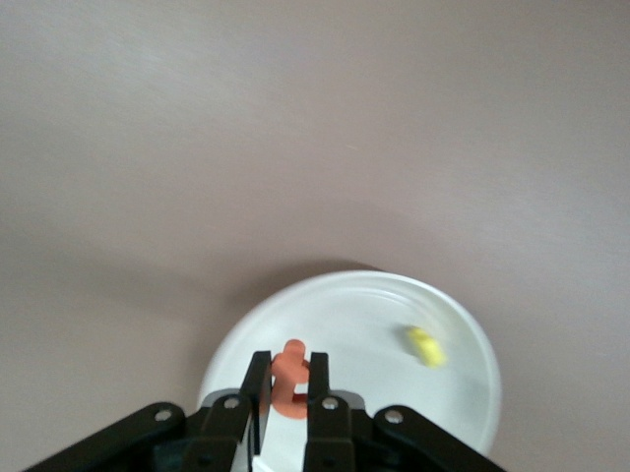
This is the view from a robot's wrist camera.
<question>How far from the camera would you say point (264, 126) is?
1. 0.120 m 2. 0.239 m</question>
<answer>2. 0.239 m</answer>
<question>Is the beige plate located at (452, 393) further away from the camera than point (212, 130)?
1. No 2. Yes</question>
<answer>2. Yes</answer>
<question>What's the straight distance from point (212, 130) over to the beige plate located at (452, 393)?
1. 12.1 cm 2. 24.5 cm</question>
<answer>2. 24.5 cm</answer>
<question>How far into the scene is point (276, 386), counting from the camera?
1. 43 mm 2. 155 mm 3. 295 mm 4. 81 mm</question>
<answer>2. 155 mm</answer>
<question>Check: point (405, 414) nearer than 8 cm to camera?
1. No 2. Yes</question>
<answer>1. No</answer>
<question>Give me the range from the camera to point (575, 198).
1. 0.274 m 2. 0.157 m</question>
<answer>1. 0.274 m</answer>
